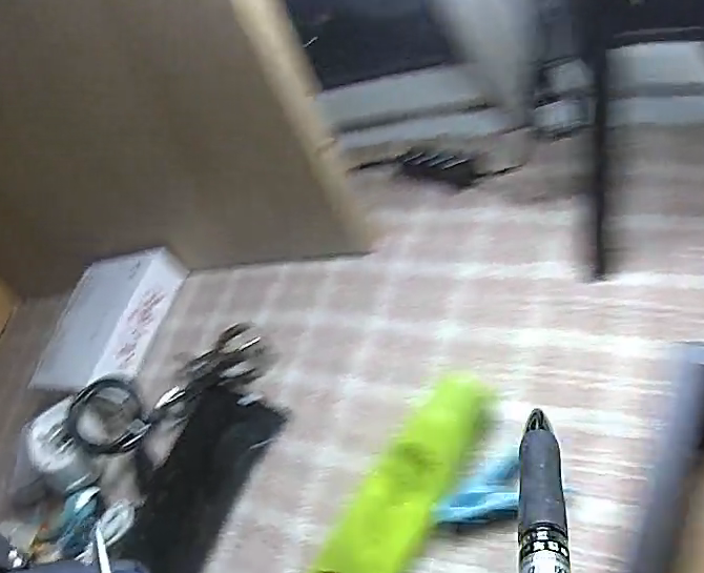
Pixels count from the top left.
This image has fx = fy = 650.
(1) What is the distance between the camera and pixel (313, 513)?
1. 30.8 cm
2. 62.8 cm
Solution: 1
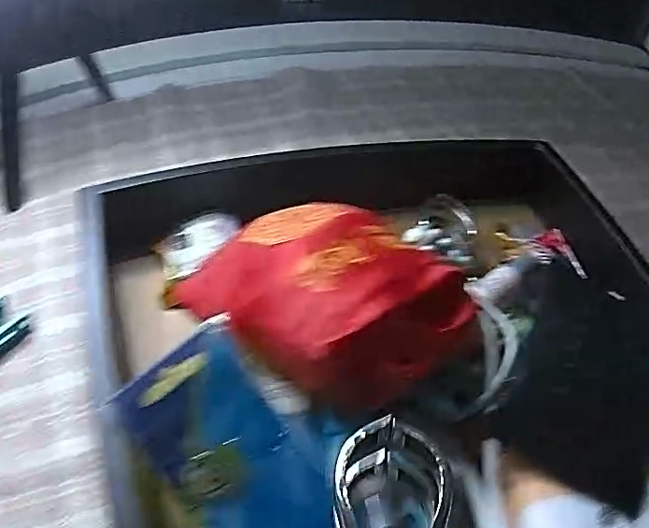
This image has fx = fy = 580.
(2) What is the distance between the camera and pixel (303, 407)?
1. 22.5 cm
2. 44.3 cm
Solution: 1
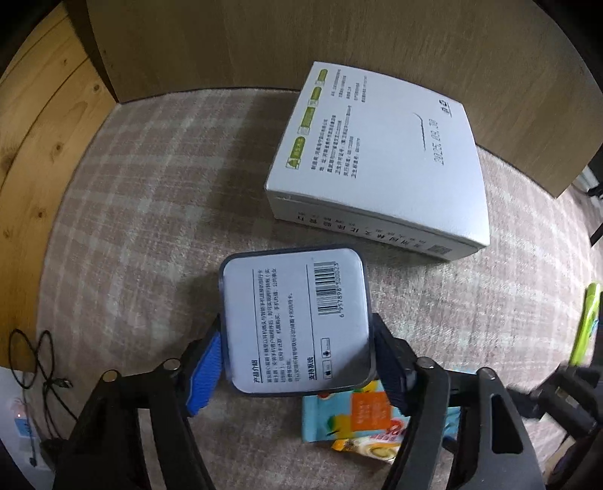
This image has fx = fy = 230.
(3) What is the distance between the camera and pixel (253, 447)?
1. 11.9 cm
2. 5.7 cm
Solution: 1
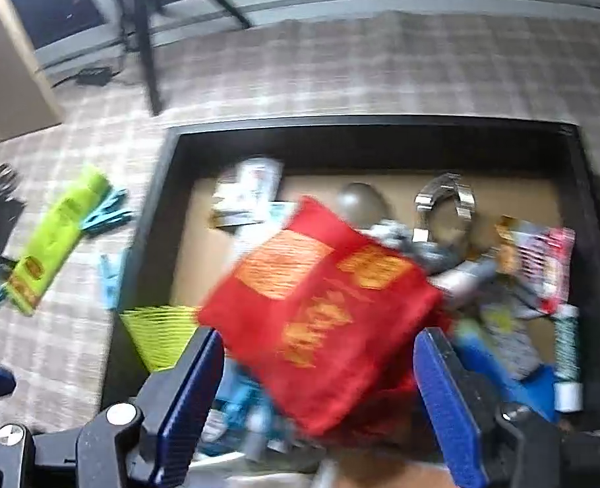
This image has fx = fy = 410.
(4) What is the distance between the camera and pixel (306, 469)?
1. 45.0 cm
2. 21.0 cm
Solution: 2
